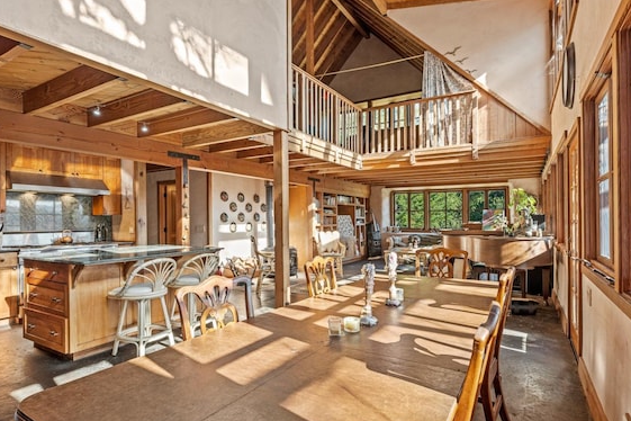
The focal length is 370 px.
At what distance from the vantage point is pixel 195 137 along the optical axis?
5237 mm

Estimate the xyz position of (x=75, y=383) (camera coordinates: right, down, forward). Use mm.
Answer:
(-782, 565, 1190)

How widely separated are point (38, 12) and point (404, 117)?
6.63m

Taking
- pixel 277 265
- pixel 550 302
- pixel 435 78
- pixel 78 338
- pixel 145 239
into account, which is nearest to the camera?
pixel 78 338

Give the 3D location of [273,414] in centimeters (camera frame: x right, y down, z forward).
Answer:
(-11, 56, 99)

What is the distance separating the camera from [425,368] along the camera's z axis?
130cm

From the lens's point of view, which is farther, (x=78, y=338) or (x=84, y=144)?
(x=84, y=144)

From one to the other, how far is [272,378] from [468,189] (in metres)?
11.1

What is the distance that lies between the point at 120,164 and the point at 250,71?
11.9 ft

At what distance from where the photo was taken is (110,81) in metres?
2.91

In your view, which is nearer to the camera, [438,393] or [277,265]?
[438,393]

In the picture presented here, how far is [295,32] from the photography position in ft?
29.3

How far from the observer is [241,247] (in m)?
8.57

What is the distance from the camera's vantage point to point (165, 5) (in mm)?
2808

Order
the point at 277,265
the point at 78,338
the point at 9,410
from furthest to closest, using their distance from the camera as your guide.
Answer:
the point at 277,265
the point at 78,338
the point at 9,410

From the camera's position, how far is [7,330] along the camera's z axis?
13.9 ft

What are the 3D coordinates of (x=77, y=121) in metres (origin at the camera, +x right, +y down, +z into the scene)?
(-2.78, -1.04, 4.34)

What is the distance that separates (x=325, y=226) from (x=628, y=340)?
7.98 meters

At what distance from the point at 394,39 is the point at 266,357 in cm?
1000

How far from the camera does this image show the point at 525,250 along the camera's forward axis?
4.60 metres

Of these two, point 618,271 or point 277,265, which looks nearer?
point 618,271

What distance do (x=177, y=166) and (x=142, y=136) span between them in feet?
2.26

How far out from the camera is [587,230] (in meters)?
2.71
